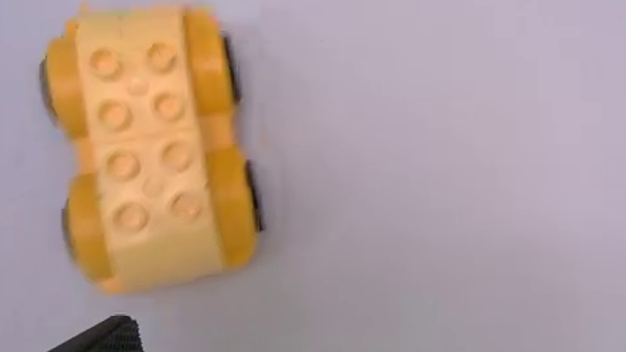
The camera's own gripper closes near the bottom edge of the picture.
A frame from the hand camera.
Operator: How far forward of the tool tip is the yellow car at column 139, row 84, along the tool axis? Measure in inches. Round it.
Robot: 3in
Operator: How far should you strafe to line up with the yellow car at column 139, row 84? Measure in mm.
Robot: 79mm to the left
